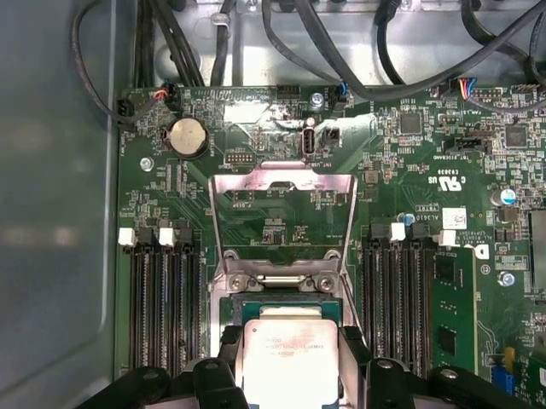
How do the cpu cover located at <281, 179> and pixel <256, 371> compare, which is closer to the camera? pixel <256, 371>
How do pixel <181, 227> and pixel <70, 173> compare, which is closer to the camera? pixel <70, 173>
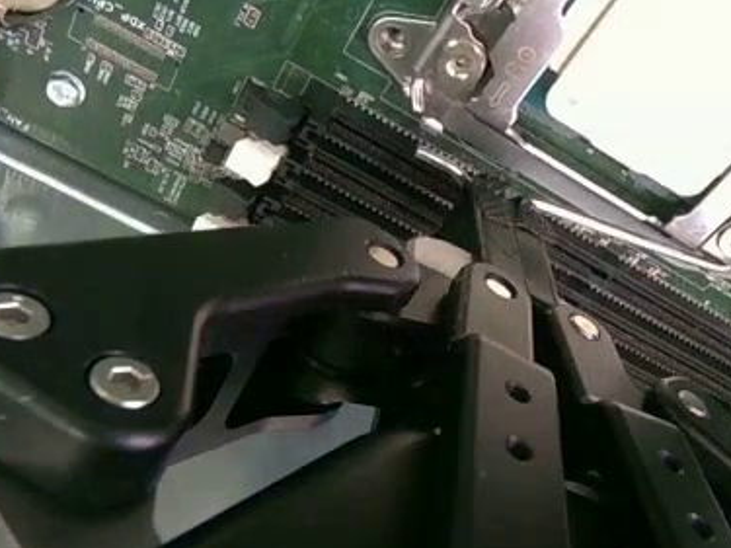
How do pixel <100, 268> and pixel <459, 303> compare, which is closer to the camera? pixel <100, 268>
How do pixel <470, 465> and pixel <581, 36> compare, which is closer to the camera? pixel <470, 465>
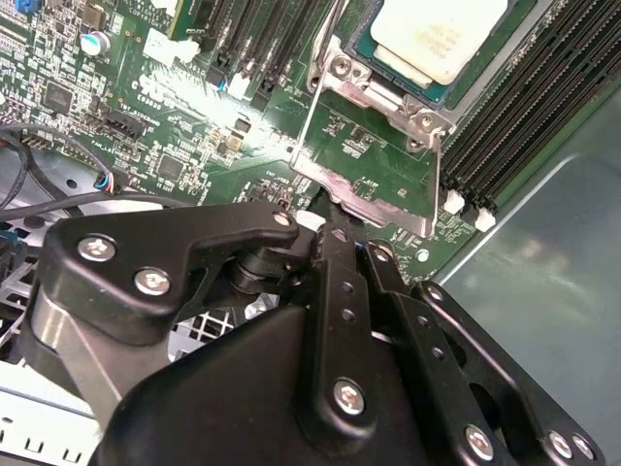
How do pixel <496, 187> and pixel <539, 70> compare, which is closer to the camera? pixel <539, 70>
